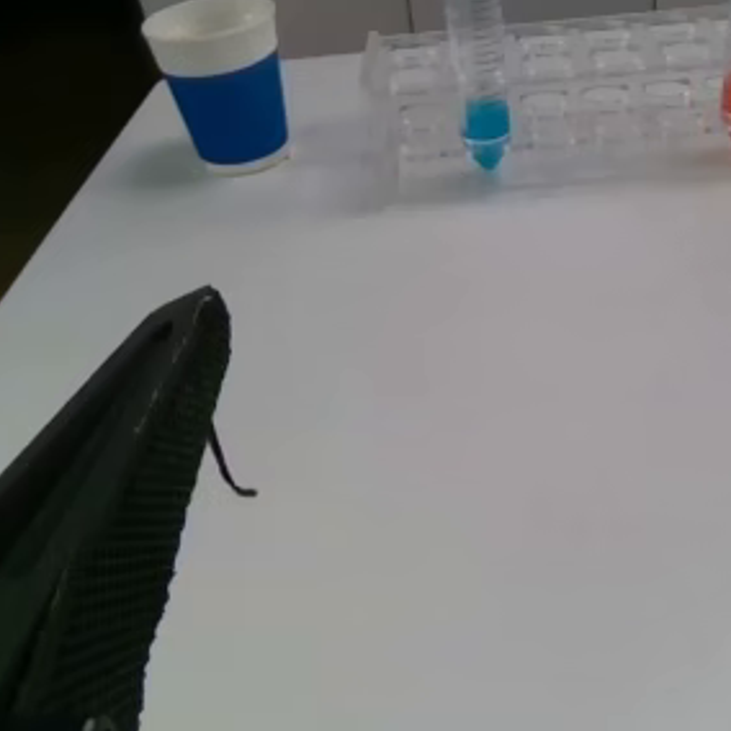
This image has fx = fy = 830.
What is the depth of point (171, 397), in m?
0.099
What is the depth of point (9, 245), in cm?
197.7
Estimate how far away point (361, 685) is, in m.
0.261
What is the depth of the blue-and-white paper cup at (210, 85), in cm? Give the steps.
Actual span ≈ 6.2 cm
Endpoints: (174, 90), (279, 78)
Apparent span = √((279 - 174)² + (90 - 78)²) = 106 px
Depth = focal length × actual span / apparent span = 830 × 6.2 / 106 = 48.5 cm
